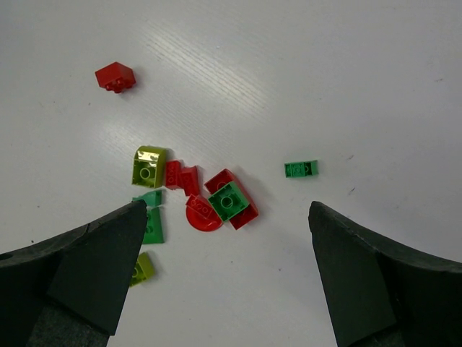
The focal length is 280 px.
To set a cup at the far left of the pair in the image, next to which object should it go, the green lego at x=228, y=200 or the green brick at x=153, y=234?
The green brick
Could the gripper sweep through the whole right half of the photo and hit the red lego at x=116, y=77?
No
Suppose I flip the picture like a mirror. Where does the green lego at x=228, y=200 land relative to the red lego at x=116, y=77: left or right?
Left
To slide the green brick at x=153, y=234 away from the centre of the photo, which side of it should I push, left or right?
Right
